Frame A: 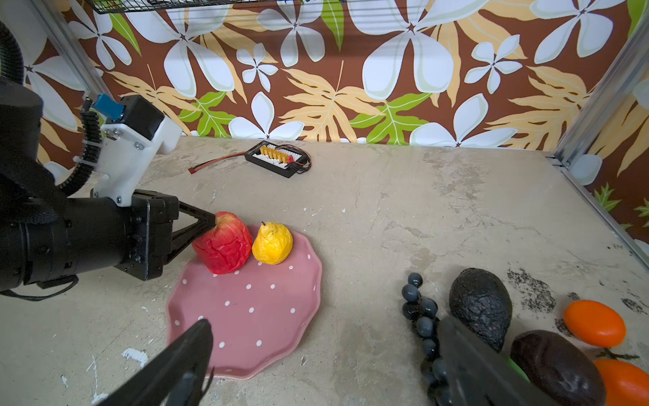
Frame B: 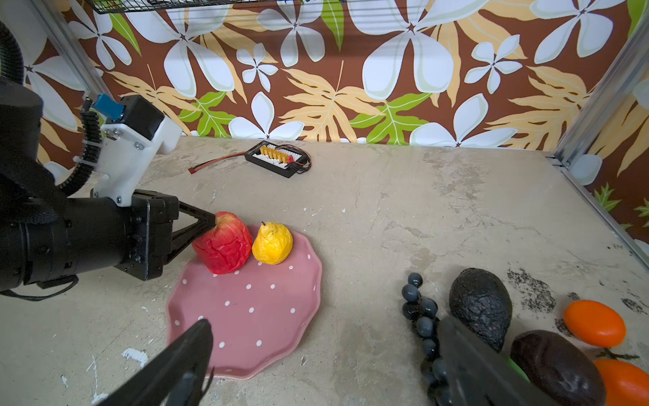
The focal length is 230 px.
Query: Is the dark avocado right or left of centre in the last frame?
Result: right
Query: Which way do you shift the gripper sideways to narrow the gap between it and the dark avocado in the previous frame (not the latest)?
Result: right
